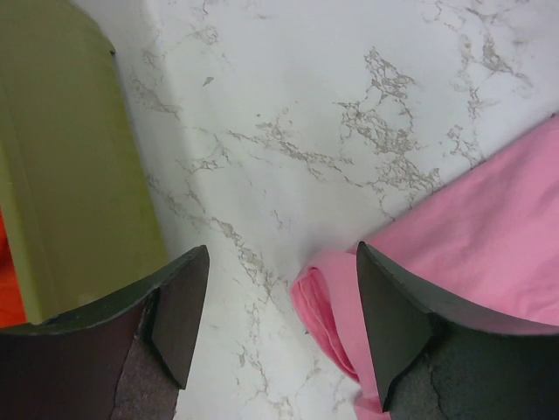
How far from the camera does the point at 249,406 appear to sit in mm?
316

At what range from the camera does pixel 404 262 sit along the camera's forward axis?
263 mm

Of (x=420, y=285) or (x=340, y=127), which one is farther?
(x=340, y=127)

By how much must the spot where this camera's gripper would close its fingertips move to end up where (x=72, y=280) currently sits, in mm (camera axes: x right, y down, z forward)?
(-122, 22, 50)

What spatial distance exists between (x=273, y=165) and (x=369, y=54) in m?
0.12

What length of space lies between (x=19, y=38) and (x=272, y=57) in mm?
187

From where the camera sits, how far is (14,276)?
0.966ft

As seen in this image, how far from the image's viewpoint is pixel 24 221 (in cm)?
17.6

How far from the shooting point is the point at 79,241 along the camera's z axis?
0.704 feet

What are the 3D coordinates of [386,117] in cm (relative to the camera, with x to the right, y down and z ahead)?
(8.6, -7.9, 28.8)

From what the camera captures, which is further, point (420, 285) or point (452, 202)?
point (452, 202)

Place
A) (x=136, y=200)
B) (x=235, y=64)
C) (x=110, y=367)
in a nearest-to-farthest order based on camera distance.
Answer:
1. (x=110, y=367)
2. (x=136, y=200)
3. (x=235, y=64)

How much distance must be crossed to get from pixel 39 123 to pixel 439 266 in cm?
28.8

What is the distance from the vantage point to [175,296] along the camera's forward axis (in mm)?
106

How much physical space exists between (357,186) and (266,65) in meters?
0.14

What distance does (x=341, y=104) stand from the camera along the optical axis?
297 mm

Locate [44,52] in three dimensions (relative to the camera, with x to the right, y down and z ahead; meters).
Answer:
(-0.169, -0.112, 0.238)

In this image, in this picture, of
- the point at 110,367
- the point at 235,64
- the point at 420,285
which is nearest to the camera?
the point at 110,367

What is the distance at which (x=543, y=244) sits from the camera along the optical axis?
256 mm

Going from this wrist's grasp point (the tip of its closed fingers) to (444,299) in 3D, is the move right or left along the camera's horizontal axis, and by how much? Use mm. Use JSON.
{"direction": "right", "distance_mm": 43}

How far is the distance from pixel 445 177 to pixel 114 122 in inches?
11.33

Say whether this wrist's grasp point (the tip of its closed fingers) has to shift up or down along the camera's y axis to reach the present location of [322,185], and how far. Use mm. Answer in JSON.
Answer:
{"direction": "up", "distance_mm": 42}

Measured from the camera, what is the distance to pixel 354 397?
29.3cm

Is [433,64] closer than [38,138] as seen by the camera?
No

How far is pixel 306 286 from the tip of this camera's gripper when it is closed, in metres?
0.12

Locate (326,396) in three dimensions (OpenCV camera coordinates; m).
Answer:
(0.037, 0.163, 0.299)

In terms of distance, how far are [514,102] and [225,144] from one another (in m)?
0.24
